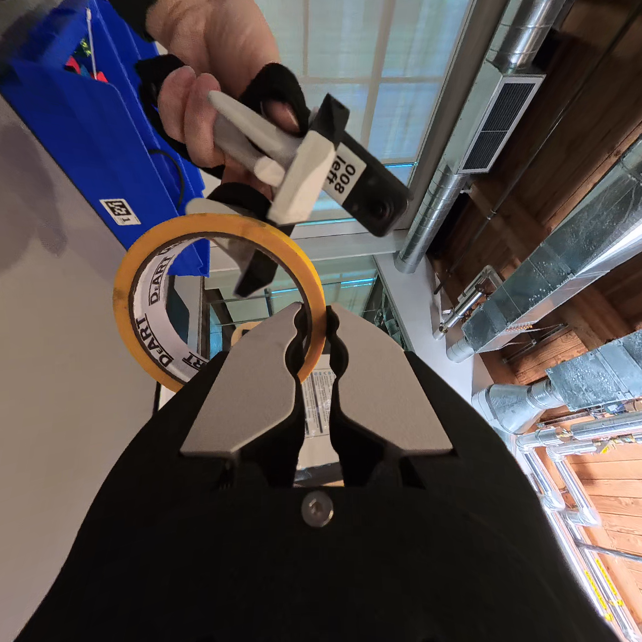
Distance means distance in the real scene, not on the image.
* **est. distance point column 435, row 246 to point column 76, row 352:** 169.1 in
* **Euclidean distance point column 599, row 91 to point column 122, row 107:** 123.6 in
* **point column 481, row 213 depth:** 124.2 in
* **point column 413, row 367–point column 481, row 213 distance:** 149.6 in
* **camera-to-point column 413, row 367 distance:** 3.5 in
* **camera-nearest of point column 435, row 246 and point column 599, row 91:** point column 599, row 91
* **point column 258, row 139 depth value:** 4.6 in
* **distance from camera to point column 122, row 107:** 10.2 in
